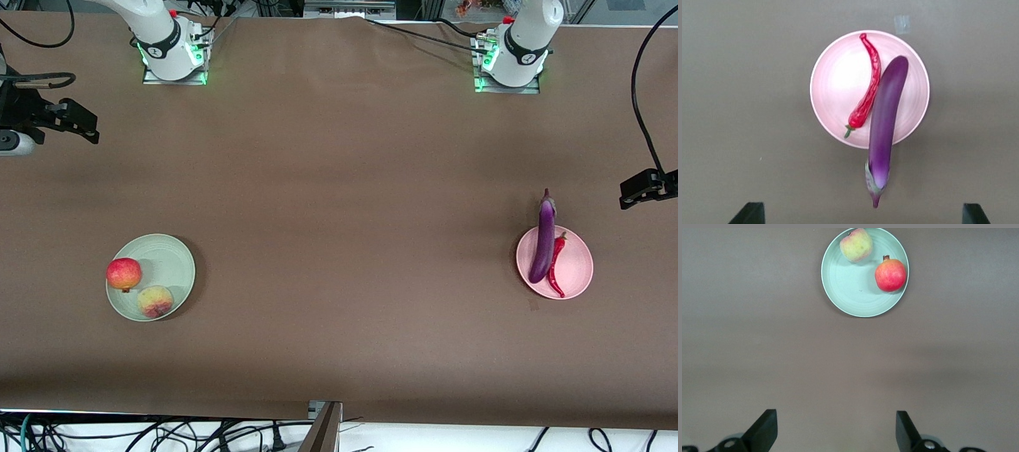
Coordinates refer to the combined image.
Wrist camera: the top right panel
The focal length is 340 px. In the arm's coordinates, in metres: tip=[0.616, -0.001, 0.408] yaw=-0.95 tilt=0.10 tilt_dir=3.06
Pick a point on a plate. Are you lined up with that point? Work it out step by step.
Plate: pixel (833, 76)
Where the gripper would land: (894, 86)
Gap right in the image ≈ -0.106 m
Gap up in the image ≈ 0.012 m
Image right, in the arm's axes = (cos(yaw), sin(yaw)) = (cos(-0.95), sin(-0.95)) = (0.582, -0.813)
Image up, in the arm's axes = (-sin(yaw), cos(yaw)) = (0.813, 0.582)
Move = gap right × image right + gap up × image up = -0.106 × (0.582, -0.813) + 0.012 × (0.813, 0.582) = (-0.052, 0.093) m
New position = tip + move = (0.616, -0.001) + (-0.052, 0.093) = (0.564, 0.092) m
Distance to move = √((-0.052)² + 0.093²) = 0.107 m
Lined up (within 0.02 m)? 0.107 ≥ 0.02, so no
